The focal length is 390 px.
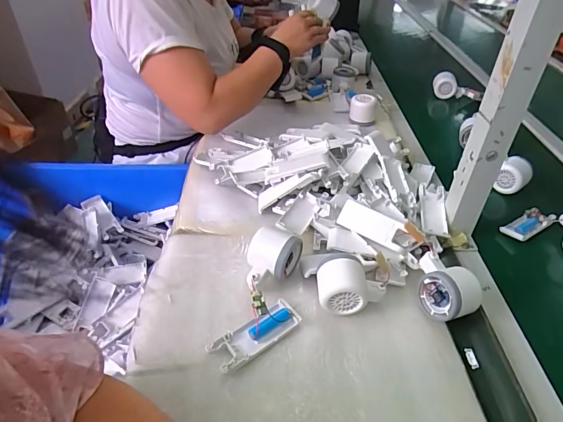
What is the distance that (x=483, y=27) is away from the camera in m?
2.149

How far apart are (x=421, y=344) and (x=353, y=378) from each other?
90mm

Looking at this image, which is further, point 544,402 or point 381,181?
point 381,181

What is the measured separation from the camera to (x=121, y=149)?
867 millimetres

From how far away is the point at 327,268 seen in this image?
1.526 ft

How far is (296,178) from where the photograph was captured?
0.590 m

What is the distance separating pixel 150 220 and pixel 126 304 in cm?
21.4

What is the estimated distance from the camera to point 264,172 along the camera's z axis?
0.624 metres

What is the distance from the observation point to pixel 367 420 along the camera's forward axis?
0.372 m

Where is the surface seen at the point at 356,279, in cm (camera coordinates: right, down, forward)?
(8.7, 7.8, 44.1)

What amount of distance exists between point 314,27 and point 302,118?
18.0 cm

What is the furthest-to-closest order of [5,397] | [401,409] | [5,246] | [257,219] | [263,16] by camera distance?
1. [263,16]
2. [5,246]
3. [257,219]
4. [401,409]
5. [5,397]

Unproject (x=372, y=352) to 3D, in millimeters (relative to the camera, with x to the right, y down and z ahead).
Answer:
(102, 158, 428)

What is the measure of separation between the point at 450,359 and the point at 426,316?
0.057m

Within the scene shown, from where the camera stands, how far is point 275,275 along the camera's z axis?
1.613ft

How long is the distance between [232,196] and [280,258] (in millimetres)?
184

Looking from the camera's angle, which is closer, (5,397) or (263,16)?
(5,397)

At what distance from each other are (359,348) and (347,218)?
184 mm

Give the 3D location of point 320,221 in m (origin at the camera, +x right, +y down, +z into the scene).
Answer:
(0.056, 0.015, 0.552)

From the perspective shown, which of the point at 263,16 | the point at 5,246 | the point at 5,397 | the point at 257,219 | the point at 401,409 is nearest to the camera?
the point at 5,397

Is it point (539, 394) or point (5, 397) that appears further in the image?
point (539, 394)

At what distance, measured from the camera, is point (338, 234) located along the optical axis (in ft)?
1.800

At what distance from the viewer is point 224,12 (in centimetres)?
85.7
